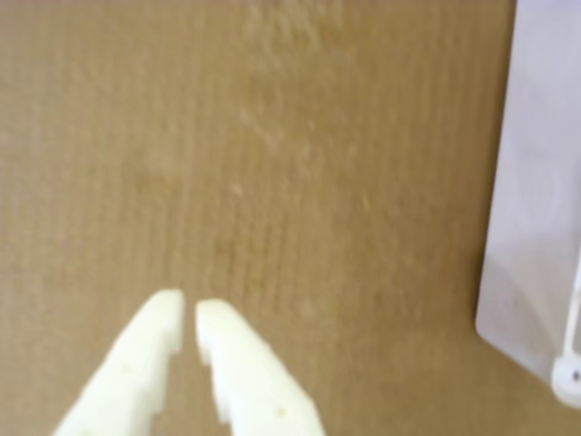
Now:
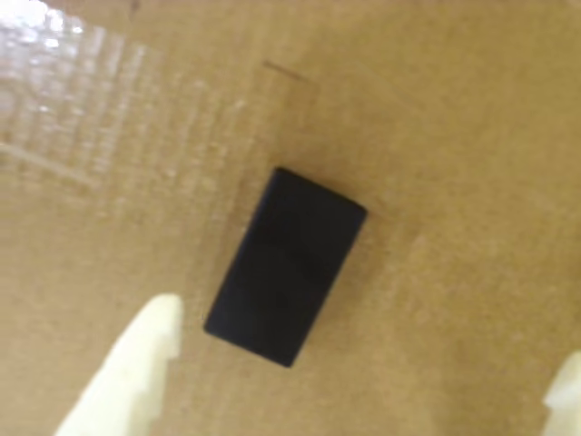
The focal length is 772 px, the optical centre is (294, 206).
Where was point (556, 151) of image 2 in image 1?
out of view
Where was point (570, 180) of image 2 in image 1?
out of view
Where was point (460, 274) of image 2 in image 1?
out of view
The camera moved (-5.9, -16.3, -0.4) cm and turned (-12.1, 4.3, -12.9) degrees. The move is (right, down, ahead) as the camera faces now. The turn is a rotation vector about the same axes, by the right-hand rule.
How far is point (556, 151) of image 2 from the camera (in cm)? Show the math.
Match in image 1: out of view, so can't triangulate
Estimated depth ≈ 17.8 cm
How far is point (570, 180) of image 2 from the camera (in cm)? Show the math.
Match in image 1: out of view, so can't triangulate
Estimated depth ≈ 18.0 cm
